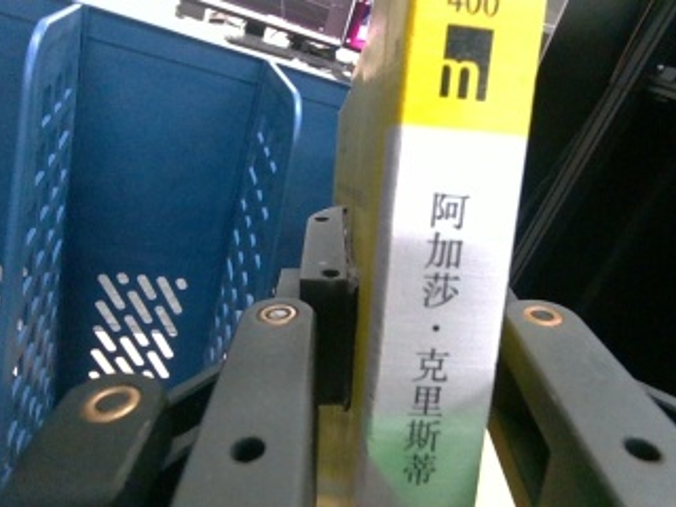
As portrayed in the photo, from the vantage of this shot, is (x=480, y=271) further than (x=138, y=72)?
No

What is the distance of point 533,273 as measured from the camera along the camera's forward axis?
1.603 m

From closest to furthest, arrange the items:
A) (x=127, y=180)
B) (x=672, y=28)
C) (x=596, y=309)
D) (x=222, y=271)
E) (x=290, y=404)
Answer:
(x=290, y=404) → (x=127, y=180) → (x=222, y=271) → (x=672, y=28) → (x=596, y=309)

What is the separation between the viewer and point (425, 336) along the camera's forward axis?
6.8 centimetres

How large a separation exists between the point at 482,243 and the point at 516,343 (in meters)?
0.019

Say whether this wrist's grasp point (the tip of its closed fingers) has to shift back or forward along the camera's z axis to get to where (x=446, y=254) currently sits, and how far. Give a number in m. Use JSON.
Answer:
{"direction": "back", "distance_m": 0.041}

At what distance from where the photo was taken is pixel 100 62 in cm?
20.9

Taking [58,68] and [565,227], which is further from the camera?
[565,227]

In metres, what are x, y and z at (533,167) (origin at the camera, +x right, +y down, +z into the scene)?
(0.685, -0.300, 1.578)

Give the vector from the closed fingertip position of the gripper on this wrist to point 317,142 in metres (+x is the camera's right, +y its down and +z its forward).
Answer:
(-0.020, -0.057, 0.149)

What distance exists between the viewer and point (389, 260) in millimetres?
67

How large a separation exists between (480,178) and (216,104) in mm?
196

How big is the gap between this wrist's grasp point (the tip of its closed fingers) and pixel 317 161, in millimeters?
163

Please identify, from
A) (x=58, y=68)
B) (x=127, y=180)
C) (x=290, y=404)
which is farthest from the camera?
(x=127, y=180)

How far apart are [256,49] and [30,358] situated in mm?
1707

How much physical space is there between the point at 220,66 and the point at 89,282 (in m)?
0.142

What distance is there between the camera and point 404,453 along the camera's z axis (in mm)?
71

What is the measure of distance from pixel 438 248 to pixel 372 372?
0.021 m

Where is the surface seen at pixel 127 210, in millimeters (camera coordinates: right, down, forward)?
(-112, -23, 248)

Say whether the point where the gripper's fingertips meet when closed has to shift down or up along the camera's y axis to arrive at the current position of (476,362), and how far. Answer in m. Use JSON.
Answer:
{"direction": "down", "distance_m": 0.021}

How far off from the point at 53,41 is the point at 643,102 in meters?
1.562

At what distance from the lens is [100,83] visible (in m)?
0.213

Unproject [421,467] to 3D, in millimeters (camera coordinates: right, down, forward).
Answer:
(13, 34, 72)

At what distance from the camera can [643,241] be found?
1.331m

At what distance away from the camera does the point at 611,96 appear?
1.337 m

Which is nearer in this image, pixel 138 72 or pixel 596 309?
pixel 138 72

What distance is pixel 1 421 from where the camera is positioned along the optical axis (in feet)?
0.515
